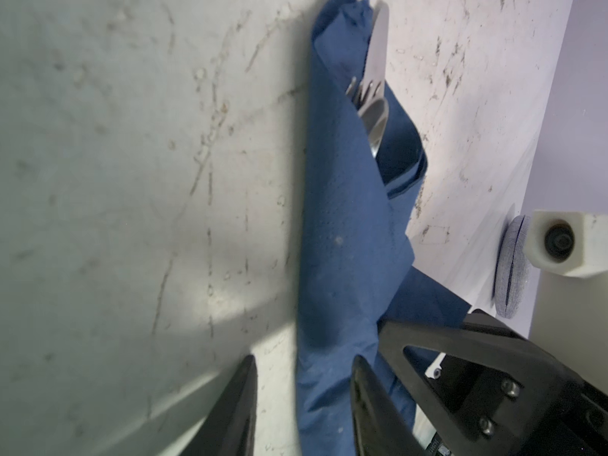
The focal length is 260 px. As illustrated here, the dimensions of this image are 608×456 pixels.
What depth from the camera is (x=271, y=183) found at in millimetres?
85

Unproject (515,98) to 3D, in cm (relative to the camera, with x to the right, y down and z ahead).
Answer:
(20.5, -11.7, 24.5)

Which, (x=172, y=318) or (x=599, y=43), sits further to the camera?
(x=599, y=43)

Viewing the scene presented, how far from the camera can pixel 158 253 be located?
2.66 inches

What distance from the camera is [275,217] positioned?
8.9 centimetres

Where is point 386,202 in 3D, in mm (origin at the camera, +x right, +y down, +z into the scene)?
(33, -10, 101)

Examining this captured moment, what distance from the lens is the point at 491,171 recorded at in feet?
0.802

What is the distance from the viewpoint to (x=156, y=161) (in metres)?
0.062

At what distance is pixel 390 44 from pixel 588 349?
6.63 inches

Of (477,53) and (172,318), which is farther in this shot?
(477,53)

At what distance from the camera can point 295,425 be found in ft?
0.415

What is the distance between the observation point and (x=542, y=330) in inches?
6.07

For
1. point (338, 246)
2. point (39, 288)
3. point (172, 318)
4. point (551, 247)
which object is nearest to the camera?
point (39, 288)

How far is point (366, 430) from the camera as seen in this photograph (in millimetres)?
76

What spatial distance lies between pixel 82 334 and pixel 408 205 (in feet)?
0.383

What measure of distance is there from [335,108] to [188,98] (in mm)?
42

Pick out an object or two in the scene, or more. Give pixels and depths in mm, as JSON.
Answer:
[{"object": "utensils", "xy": [375, 90], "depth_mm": 96}]

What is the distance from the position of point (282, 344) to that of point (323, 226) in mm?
50
